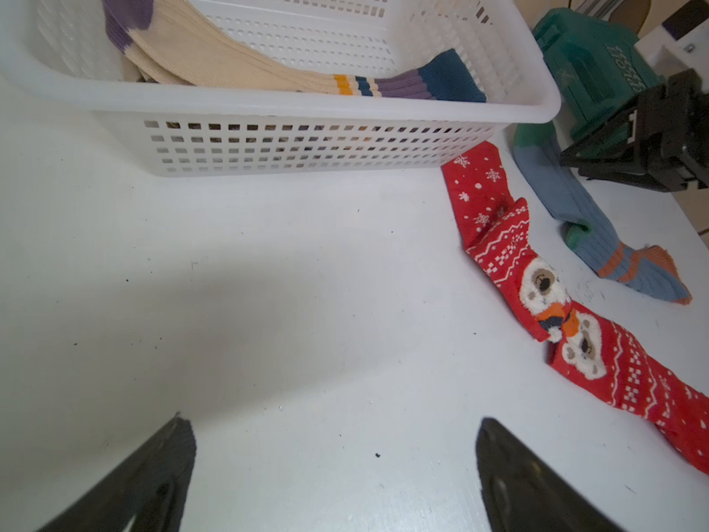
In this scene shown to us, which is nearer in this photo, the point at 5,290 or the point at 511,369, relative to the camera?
the point at 5,290

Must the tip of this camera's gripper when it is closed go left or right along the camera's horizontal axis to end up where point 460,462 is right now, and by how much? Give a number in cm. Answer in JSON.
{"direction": "right", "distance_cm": 8.3}

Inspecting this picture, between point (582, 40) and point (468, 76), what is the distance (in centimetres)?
29.5

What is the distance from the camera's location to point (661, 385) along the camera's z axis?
1.014 feet

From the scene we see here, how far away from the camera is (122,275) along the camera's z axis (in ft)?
0.612

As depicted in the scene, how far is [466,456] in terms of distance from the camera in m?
0.227

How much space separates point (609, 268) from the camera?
0.348 metres

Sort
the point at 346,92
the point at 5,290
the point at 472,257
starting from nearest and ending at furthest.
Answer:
the point at 5,290 < the point at 346,92 < the point at 472,257

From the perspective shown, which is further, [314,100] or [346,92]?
[346,92]

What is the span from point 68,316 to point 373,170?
0.838ft

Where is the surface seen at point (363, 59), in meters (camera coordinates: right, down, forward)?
(0.008, -0.222, 0.341)

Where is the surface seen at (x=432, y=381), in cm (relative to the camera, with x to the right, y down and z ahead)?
(6.0, 8.4, 23.8)

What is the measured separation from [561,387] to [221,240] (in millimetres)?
315

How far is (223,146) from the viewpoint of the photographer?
0.607ft

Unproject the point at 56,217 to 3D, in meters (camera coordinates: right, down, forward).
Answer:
(-0.199, -0.030, 0.184)

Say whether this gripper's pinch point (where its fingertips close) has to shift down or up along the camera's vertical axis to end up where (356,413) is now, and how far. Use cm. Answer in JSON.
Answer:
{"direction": "down", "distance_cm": 4.7}

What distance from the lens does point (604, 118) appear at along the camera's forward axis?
0.399 m

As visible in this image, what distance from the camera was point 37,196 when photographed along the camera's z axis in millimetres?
184

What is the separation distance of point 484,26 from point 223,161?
264mm

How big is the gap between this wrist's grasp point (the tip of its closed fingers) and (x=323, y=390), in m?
0.116

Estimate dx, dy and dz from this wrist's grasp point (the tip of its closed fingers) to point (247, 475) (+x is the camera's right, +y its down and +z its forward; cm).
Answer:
(-5.8, 6.8, 7.9)

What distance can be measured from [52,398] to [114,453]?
0.045 m

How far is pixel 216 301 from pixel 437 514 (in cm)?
20.3

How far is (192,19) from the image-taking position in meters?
0.206

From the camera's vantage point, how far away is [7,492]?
137mm

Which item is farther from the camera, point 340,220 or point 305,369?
point 340,220

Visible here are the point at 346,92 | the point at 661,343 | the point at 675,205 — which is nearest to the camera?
the point at 346,92
